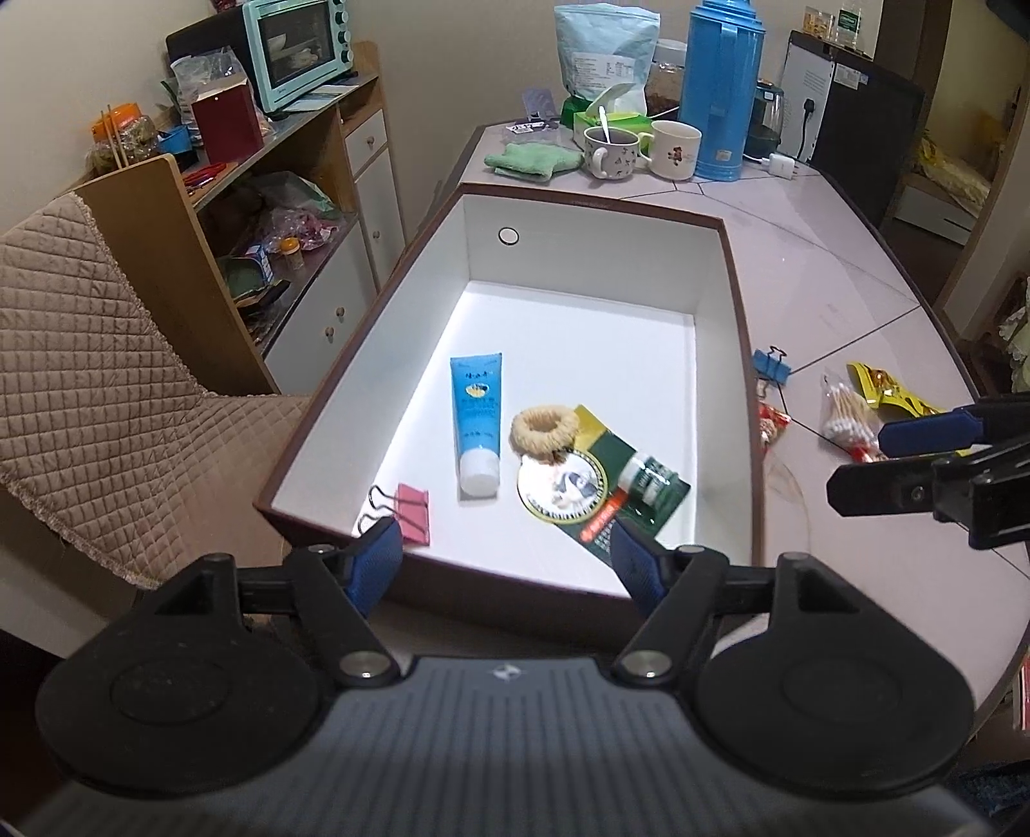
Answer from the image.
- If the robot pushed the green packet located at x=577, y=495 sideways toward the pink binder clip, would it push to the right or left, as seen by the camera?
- left
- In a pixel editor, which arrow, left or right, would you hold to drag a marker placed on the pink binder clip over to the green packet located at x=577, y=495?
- right
